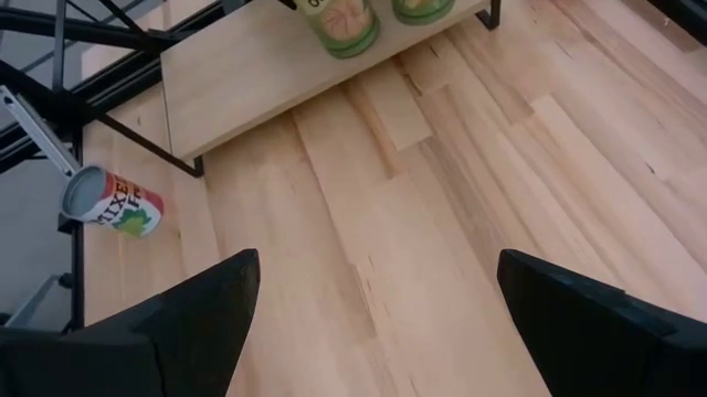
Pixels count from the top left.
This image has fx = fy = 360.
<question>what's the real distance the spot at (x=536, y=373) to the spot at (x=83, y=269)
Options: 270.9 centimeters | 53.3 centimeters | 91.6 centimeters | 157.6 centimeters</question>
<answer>53.3 centimeters</answer>
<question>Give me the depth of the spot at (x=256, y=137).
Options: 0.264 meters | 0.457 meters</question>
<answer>0.457 meters</answer>
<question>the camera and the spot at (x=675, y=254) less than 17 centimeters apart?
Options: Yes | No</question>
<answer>No</answer>
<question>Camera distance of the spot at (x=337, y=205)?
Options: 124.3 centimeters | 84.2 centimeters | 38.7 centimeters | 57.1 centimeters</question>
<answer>38.7 centimeters</answer>
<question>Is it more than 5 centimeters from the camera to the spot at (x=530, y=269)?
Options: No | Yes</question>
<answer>Yes</answer>
